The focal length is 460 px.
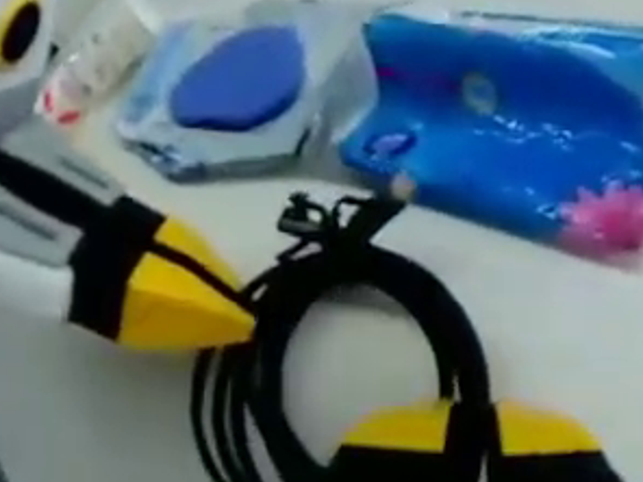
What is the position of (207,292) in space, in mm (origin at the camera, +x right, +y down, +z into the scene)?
(-40, 17, 152)

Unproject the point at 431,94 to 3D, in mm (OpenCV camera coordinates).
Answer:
(42, -59, 172)

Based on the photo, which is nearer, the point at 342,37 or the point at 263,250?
the point at 263,250

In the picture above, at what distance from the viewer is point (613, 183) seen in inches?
4.86

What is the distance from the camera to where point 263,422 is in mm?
155

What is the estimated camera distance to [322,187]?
0.660ft

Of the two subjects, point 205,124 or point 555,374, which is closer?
point 555,374

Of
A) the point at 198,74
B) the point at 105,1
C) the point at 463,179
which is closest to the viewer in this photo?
the point at 463,179

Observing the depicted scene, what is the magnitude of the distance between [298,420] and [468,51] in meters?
0.15

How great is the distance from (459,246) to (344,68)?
0.11 metres

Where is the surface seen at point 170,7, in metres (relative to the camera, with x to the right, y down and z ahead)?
(-0.185, -0.244, 0.440)

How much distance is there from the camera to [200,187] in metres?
0.25

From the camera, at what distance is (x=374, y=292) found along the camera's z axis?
0.543 ft

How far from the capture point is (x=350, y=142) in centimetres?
18.6

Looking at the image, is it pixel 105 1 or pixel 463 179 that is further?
pixel 105 1

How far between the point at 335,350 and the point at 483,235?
68 millimetres

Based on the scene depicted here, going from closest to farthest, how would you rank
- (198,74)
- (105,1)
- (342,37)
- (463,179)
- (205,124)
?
(463,179) < (342,37) < (205,124) < (198,74) < (105,1)

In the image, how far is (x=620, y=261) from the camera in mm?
124

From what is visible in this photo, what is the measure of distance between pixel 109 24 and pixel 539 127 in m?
0.37

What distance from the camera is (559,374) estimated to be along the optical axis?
121 millimetres

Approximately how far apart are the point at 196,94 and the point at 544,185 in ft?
0.73

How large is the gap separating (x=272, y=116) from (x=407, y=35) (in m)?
0.09

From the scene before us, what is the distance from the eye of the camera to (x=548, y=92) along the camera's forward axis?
142 mm
